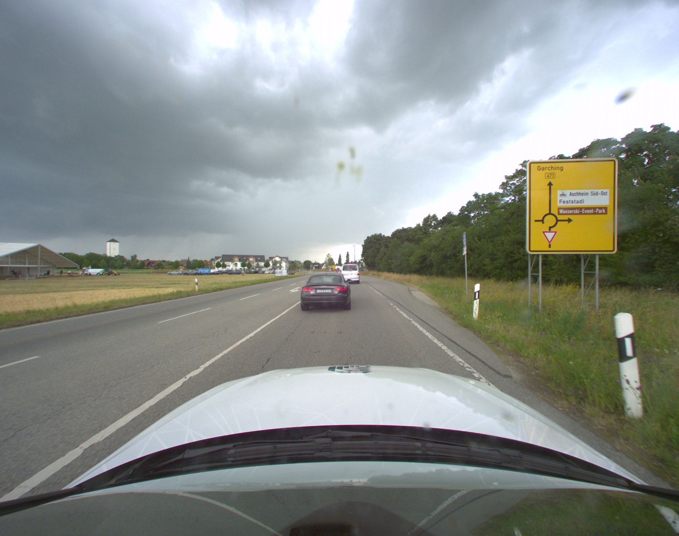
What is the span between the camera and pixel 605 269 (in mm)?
12494

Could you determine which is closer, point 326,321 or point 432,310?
point 326,321

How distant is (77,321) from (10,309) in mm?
6606

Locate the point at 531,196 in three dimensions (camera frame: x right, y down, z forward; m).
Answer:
(6.09, -2.24, 8.05)

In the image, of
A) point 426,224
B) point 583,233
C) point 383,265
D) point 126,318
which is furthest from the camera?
point 383,265

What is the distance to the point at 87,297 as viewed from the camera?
1803cm

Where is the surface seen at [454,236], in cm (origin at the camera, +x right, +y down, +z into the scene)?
(1268, -345, 2822)

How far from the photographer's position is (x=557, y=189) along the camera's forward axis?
7954 mm

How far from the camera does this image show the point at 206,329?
22.7 feet

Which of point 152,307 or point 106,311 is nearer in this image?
point 106,311

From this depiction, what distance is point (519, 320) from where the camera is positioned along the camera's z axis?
7.26 meters

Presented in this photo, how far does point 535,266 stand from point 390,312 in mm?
14790

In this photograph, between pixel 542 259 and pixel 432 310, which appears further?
pixel 542 259

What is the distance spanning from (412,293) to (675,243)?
11655 mm

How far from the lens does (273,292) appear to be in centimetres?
1805

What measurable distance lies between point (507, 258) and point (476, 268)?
11.4 ft

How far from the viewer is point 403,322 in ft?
23.6

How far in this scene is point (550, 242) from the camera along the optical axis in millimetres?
7993

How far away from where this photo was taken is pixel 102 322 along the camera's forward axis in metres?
8.29

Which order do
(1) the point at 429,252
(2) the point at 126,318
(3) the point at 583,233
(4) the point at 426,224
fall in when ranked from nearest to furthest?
(3) the point at 583,233 → (2) the point at 126,318 → (1) the point at 429,252 → (4) the point at 426,224

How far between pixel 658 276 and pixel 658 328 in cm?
900

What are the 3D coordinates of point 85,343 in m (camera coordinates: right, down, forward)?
(-5.52, 1.63, 5.82)

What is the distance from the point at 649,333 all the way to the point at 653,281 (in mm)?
9010
